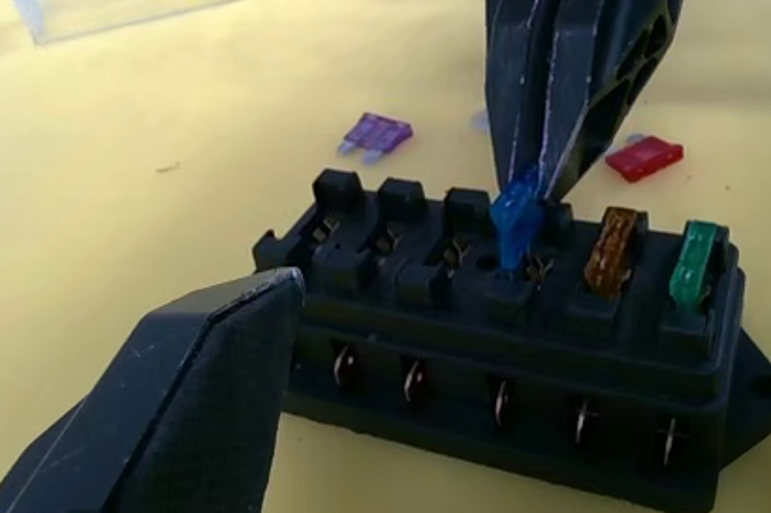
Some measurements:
(1) For someone standing behind the camera and looking the same way, is the blue fuse to their left or right?
Solution: right
(2) To back away from the blue fuse, should the gripper move toward the right or left side of the image?
Solution: left
